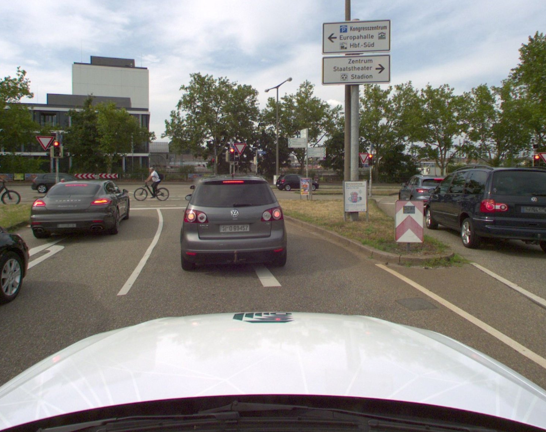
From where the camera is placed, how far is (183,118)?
4188 centimetres

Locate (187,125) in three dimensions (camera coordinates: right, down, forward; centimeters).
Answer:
(-1030, -1075, 4183)

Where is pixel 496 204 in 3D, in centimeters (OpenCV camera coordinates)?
(425, -25, 707)

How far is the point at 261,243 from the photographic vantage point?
555cm

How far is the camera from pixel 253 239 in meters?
5.52

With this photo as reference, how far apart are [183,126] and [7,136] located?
17659 millimetres

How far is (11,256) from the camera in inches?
175

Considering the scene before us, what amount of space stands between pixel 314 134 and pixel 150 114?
30.0 metres

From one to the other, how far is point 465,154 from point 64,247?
67.0 m

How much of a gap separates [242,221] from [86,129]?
136 feet

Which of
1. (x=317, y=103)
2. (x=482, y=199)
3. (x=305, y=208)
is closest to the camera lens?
(x=482, y=199)

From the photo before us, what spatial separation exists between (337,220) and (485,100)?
59.6 m

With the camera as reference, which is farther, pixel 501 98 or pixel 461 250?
pixel 501 98

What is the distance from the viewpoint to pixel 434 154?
5628cm

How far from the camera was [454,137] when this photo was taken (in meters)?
53.6

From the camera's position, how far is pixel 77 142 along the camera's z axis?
1575 inches

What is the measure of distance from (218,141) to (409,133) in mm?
33025

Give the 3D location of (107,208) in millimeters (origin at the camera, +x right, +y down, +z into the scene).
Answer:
(-4014, -183, 8528)

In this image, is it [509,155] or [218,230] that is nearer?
[218,230]

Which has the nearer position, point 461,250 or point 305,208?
point 461,250

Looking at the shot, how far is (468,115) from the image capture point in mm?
55349

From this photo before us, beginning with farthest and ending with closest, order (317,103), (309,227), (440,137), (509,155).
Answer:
(509,155) > (440,137) > (317,103) > (309,227)

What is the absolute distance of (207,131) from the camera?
43725 mm
